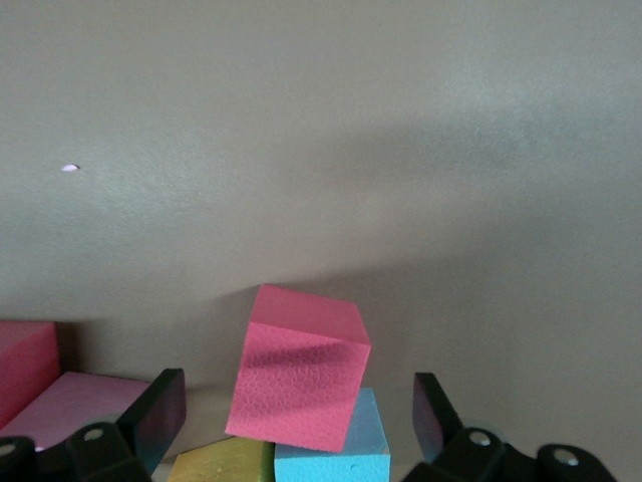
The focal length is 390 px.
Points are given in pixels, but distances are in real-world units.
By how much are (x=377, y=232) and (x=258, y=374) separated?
0.348 feet

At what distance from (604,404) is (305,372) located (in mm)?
222

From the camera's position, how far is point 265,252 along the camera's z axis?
234 millimetres

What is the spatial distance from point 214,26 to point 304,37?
4.9 centimetres

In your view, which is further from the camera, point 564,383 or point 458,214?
point 564,383

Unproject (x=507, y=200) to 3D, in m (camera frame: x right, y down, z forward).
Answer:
(0.111, -0.027, 0.234)

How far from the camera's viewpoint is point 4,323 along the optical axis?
232 mm

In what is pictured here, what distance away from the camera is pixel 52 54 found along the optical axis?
0.207m

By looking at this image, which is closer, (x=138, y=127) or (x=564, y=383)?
(x=138, y=127)

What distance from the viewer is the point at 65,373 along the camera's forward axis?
242 mm

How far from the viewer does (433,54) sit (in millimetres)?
216

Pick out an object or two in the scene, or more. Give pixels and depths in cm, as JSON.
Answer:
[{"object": "red block", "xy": [301, 381], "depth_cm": 18.7}, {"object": "blue block", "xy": [337, 468], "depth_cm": 19.7}, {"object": "pink block", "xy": [71, 402], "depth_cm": 22.0}]

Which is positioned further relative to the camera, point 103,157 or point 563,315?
point 563,315

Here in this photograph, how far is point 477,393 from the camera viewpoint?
25.9 cm

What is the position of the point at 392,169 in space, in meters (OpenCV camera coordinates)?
(0.040, -0.045, 0.228)

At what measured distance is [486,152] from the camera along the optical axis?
228 mm

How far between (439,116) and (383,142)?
35 mm

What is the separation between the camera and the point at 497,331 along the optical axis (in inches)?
9.87
